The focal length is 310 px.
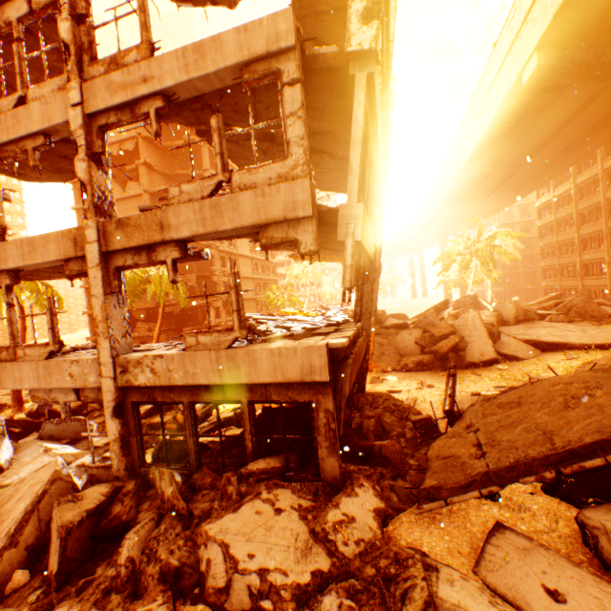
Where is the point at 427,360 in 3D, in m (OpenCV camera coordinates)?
(5.92, 2.67, 14.86)

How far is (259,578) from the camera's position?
3850 millimetres

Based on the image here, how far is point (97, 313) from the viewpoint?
22.3 ft

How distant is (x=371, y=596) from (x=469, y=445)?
297cm

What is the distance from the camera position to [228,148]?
9.54 metres

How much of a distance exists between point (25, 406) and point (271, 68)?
21740 mm

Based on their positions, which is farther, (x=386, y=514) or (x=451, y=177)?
(x=451, y=177)

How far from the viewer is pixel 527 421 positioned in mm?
5289

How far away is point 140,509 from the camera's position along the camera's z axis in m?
6.12

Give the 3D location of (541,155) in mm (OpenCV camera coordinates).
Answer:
(21729, -13827, 28094)

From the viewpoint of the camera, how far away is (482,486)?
15.4ft

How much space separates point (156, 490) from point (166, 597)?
244 cm

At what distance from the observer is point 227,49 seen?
18.8 feet

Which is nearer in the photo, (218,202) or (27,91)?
(218,202)

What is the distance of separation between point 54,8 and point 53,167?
3.97 m

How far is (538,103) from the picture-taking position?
20.0 metres

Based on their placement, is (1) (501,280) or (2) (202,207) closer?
(2) (202,207)

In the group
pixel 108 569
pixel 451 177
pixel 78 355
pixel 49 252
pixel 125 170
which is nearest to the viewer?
pixel 108 569

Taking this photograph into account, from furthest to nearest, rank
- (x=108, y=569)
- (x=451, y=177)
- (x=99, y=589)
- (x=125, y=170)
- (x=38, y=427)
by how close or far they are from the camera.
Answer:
(x=125, y=170)
(x=451, y=177)
(x=38, y=427)
(x=108, y=569)
(x=99, y=589)

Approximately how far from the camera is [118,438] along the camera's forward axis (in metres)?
6.84

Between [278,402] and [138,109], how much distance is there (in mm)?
6755

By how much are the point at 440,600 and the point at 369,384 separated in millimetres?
10880

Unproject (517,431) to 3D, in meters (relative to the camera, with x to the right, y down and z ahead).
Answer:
(3.59, 2.12, 5.16)
